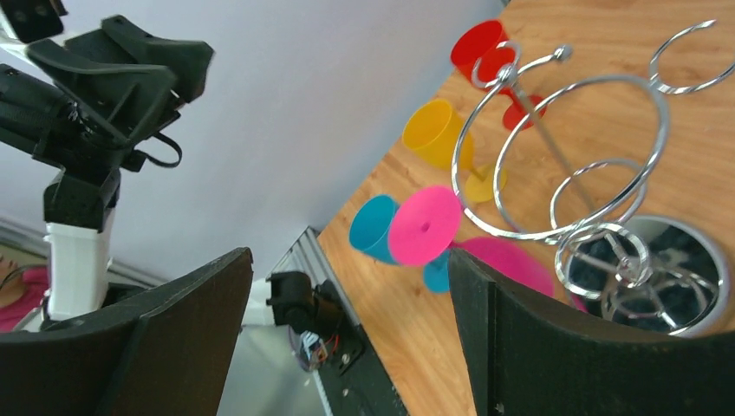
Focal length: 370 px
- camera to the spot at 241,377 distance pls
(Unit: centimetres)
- 83.0cm or so.
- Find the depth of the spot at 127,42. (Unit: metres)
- Maybe 0.336m.
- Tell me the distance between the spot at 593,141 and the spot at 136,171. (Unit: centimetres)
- About 59.1cm apart.
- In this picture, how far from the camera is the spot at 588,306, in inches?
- Depth: 15.8in.
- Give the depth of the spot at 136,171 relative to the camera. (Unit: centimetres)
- Estimated at 43.5cm.
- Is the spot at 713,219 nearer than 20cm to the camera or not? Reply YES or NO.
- NO
